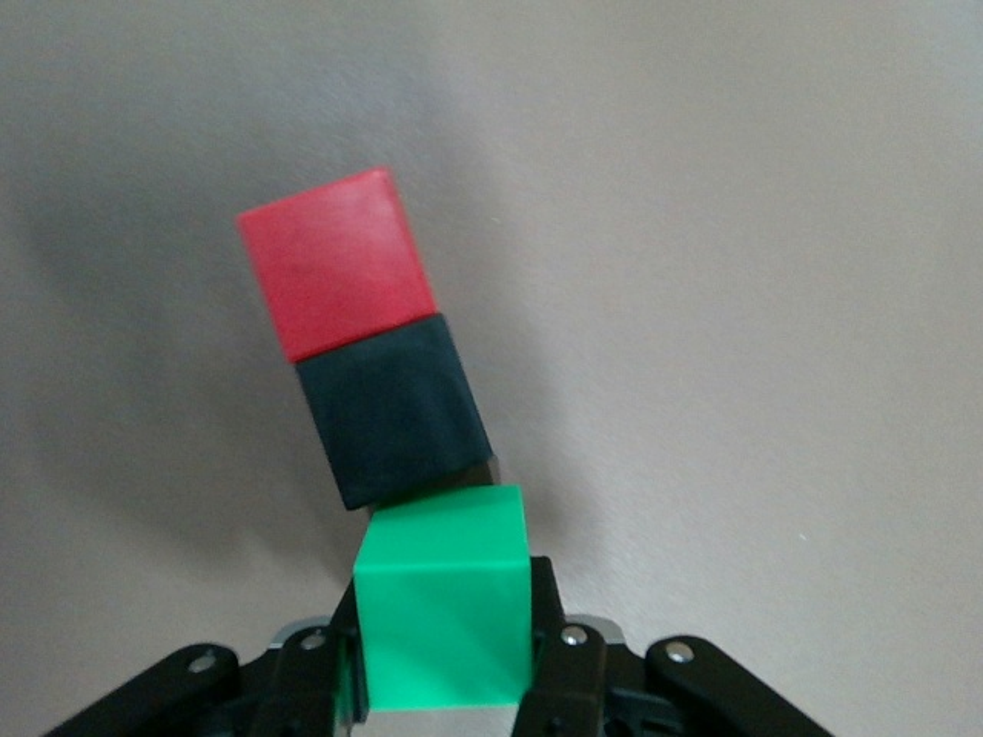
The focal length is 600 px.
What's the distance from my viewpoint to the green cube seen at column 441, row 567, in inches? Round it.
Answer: 5
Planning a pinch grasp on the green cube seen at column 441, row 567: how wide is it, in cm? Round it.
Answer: 4
